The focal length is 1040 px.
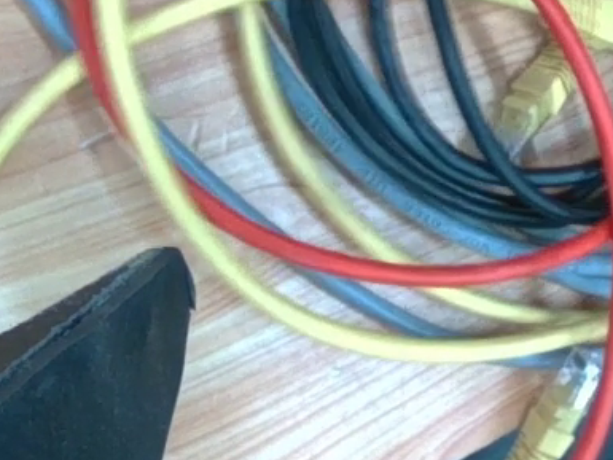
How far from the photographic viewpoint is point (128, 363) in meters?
0.13

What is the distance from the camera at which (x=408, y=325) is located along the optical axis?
280 mm

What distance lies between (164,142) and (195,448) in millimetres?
77

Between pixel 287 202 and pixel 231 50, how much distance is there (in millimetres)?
42

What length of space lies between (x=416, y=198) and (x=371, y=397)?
5.6cm

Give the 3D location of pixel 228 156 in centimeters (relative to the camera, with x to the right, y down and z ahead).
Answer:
(-1.9, -1.9, 27.1)

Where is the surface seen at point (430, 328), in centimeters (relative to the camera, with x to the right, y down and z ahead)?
(3.5, 2.7, 28.2)

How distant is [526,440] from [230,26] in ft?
0.46

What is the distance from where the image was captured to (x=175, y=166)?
9.77 inches

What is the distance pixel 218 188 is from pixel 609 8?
11.8cm

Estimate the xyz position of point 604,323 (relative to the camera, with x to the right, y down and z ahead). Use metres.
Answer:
(0.085, 0.027, 0.286)

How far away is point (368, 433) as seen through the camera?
0.28 m

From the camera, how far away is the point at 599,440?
0.27 m

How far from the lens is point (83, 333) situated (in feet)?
0.38

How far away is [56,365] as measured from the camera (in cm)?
10.7

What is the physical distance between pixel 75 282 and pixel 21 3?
6.8cm

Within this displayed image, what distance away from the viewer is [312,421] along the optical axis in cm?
27.9

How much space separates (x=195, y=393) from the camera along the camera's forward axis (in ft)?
0.89
